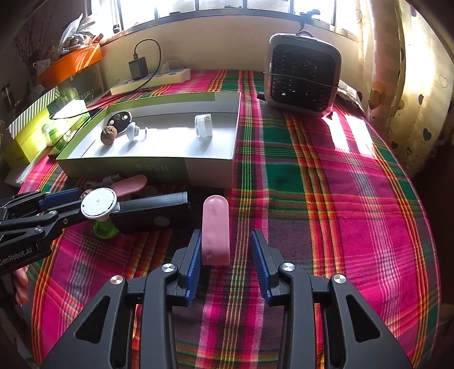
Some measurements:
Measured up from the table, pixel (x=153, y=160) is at 3.4 centimetres.
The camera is 12.4 centimetres above the table.
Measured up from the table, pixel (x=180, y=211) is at 2.0 centimetres.
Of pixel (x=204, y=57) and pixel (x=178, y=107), pixel (x=204, y=57) is higher.
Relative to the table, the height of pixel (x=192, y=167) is 2.7 centimetres.
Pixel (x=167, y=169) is 2.4 centimetres above the table.
